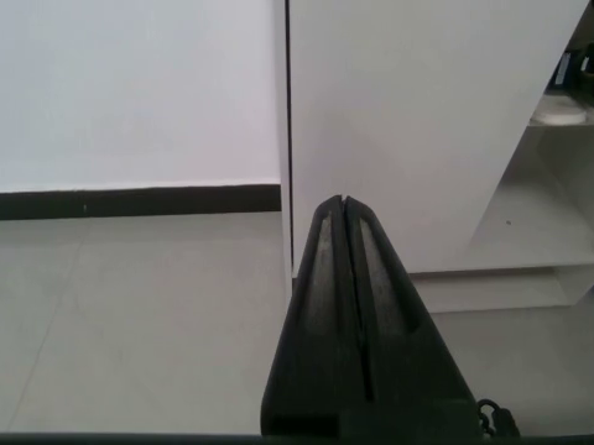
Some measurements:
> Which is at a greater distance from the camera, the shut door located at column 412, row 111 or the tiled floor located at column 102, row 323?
The tiled floor.
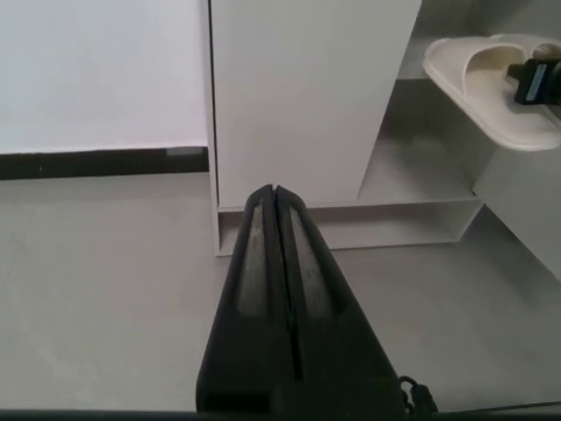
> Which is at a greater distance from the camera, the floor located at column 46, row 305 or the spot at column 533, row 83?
The floor located at column 46, row 305.
